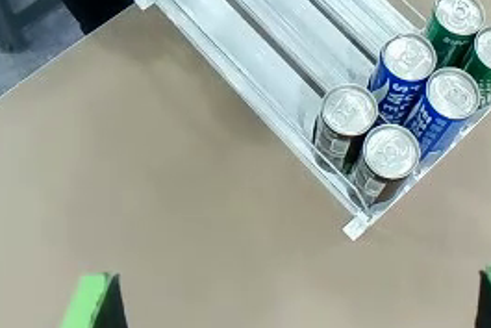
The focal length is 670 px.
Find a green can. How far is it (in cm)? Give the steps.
Pixel: (458, 13)
Endpoints: (431, 18), (472, 40)
Size in pixels = sqrt((472 - 431)^2 + (40 - 18)^2) = 47 px
Real size ≈ 4.5 cm
Distance = focal length * real size / size in pixels = 670 * 4.5 / 47 = 64.1 cm
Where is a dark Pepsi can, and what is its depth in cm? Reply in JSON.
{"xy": [451, 100], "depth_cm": 59.4}
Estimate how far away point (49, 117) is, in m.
0.703
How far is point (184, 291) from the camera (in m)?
0.635
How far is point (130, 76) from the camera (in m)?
0.734
